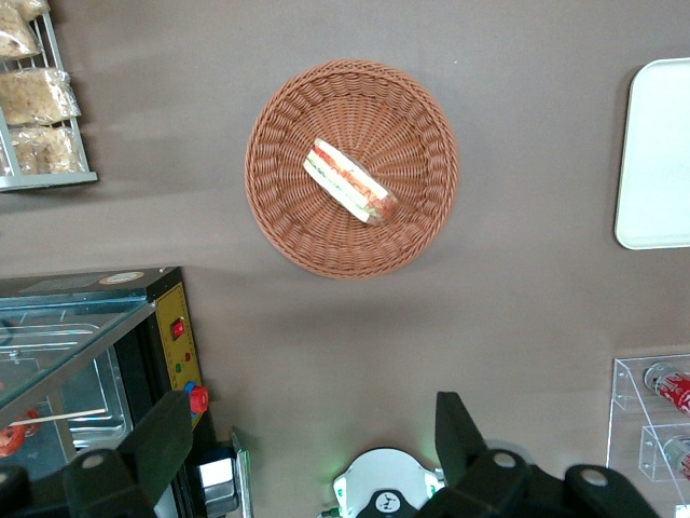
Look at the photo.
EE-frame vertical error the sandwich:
96 millimetres up.
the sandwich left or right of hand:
Right.
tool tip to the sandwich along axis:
388 millimetres.
